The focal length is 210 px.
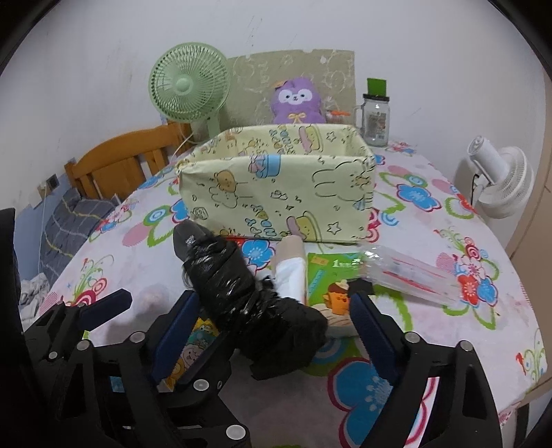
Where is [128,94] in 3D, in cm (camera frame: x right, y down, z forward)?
(-57.0, -55.6, 54.4)

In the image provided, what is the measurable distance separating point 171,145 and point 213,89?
1.200 ft

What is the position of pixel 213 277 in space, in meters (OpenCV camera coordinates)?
(-0.036, 0.025, 0.121)

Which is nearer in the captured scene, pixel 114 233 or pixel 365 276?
pixel 365 276

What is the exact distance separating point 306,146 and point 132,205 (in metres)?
0.34

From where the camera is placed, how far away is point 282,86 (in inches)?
19.34

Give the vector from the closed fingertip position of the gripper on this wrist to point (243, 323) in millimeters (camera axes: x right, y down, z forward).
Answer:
(-19, 13, -17)

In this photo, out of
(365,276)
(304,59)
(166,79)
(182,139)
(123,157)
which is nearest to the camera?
(365,276)

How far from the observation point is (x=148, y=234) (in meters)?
0.28

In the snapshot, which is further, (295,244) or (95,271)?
(95,271)

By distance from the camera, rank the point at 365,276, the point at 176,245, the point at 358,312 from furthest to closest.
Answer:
the point at 176,245, the point at 365,276, the point at 358,312

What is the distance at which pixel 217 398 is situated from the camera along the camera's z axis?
7.0 cm

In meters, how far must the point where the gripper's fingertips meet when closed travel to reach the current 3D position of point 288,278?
0.05

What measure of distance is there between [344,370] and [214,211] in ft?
0.64

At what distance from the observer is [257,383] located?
0.12 meters

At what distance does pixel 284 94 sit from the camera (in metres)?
0.48

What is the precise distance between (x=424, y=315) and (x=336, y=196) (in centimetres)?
13.5

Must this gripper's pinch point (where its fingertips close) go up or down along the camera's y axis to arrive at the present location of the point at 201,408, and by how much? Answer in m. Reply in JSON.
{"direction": "down", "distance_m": 0.034}

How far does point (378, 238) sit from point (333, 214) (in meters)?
0.07

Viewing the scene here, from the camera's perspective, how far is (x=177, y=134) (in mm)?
626

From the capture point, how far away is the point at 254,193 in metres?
0.20

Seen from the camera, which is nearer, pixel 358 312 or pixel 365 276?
pixel 358 312

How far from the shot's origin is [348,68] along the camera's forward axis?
455 millimetres

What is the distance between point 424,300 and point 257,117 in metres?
0.66

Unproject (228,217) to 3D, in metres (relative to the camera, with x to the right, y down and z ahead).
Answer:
(-0.048, -0.020, 0.222)

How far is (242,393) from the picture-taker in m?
0.12

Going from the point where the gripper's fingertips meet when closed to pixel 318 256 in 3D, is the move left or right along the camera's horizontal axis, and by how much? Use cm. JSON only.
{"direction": "right", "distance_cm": 3.7}
